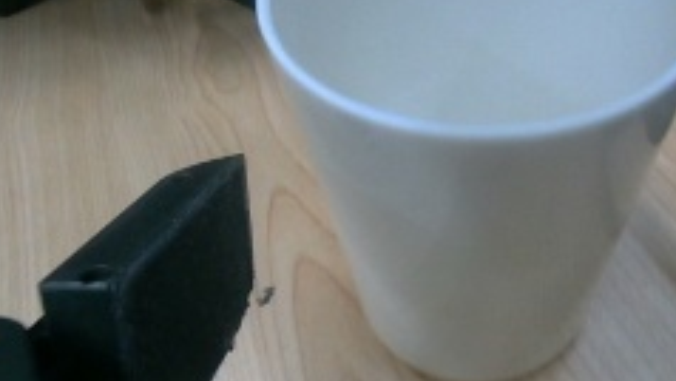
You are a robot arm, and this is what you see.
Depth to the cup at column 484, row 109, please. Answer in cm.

Somewhere near 15.0cm.

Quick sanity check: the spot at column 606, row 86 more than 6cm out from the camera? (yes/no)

Yes

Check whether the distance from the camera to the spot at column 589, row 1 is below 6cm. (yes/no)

No

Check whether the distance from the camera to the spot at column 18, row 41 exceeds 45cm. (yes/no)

No

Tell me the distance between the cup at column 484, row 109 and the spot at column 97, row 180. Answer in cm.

My estimate is 13.8cm.

